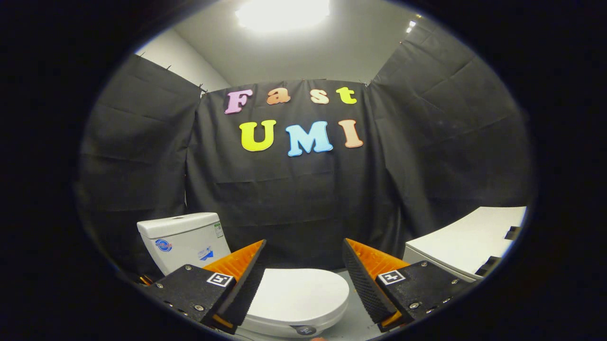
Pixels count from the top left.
the spot at <381, 246> z-depth (millimeters): 1033
measured depth of the spot at <224, 227> (millimeters): 1006
the spot at <391, 207> → the spot at <381, 246> length (millimeters): 389
